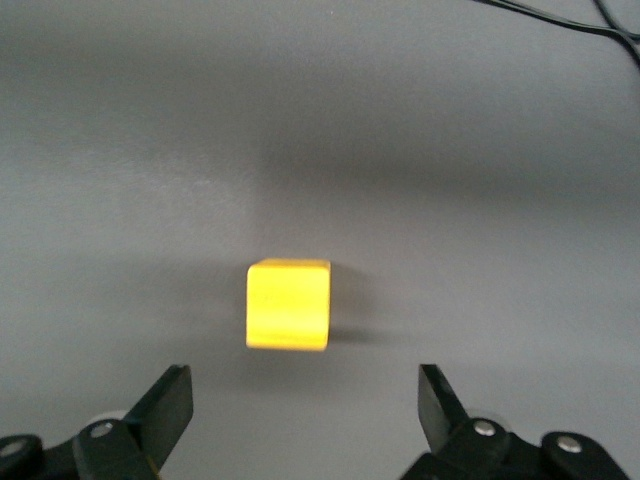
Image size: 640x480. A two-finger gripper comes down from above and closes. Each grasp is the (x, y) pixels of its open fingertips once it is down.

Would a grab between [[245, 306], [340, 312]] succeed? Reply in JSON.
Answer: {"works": true}

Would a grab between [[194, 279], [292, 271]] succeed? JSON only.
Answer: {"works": false, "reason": "finger_hits_object"}

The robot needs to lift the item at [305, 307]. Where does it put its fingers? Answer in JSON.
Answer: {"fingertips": [[240, 299], [345, 300]]}

